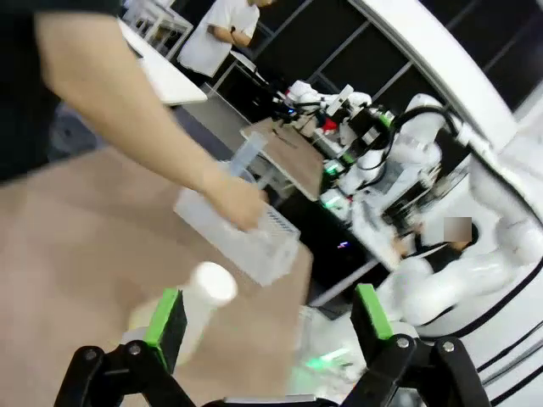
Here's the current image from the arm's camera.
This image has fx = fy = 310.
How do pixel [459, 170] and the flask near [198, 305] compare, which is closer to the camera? the flask near [198, 305]
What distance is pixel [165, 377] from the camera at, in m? about 0.084 meters
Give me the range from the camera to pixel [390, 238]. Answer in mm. about 2320 millimeters
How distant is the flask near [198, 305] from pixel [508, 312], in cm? about 306.9 centimeters
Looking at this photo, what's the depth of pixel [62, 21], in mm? about 237 millimeters
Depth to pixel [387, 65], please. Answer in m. about 3.821 meters
